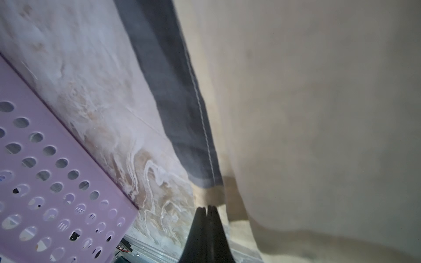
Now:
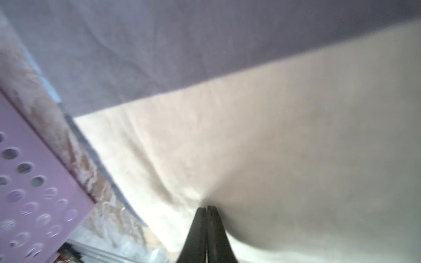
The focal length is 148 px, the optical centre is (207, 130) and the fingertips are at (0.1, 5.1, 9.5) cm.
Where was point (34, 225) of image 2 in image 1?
[95, 231]
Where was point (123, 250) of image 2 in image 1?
[163, 247]
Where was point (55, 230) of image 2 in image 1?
[110, 234]
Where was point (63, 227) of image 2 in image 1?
[116, 232]
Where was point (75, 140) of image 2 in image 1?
[119, 162]
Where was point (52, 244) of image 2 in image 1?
[110, 244]
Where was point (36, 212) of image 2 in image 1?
[95, 221]
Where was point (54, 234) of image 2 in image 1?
[110, 238]
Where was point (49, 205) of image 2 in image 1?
[104, 214]
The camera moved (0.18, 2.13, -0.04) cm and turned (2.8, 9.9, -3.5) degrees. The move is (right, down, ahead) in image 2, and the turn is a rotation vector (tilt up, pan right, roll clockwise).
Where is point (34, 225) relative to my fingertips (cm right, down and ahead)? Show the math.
Same point in image 1: (95, 231)
Lens distortion: small, but non-square pixels can throw off triangulation
Depth ≈ 13.1 cm
Right of the camera ≈ -15.4 cm
Down from the camera ≈ 7.8 cm
From the fingertips = (right, down, depth) − fingertips = (-15.4, 7.8, 13.1) − (0.1, 5.1, 9.5) = (-15.5, 2.7, 3.6) cm
Would the fingertips close on that exact spot? no
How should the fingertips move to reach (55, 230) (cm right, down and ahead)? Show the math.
Same point in image 1: (110, 234)
Lens distortion: small
Corrected for the turn = (110, 234) rotated by (-2.8, -9.9, 3.5) degrees = (55, 254)
Disparity in y = 254 − 230 = 24 px
Pixels from centre = 254 − 130 = 124 px
Depth = (focal length × move down − pixels from centre × move ahead) / disparity = (148 × 2.13 − 124 × (-0.04)) / 24 = (315.24 − (-4.96)) / 24 = 320.2 / 24 = 13.3 cm
Right of the camera ≈ -13.8 cm
Down from the camera ≈ 8.4 cm
From the fingertips = (right, down, depth) − fingertips = (-13.8, 8.4, 13.3) − (0.1, 5.1, 9.5) = (-13.9, 3.3, 3.8) cm
Would the fingertips close on that exact spot? no
